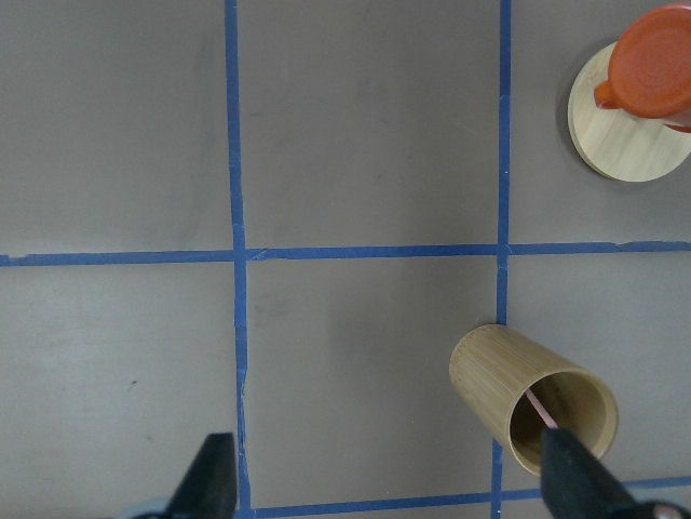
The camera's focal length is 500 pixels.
Checking point (1,131) against point (647,291), the one with less depth is point (1,131).
Point (248,284) is at a depth of 17.3 inches.
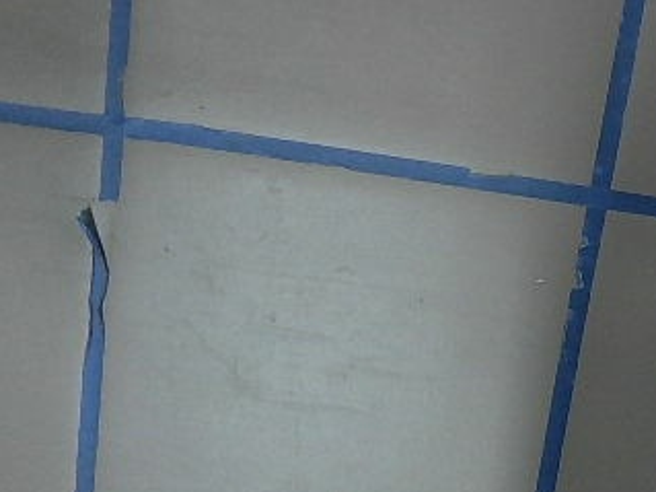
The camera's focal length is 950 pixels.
Point (165,23) is at a depth of 18.9 inches.
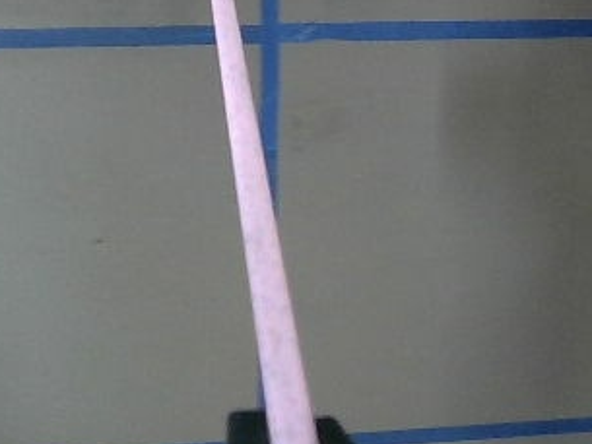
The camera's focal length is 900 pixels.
Point (375,220) is at a depth of 19.9 inches.
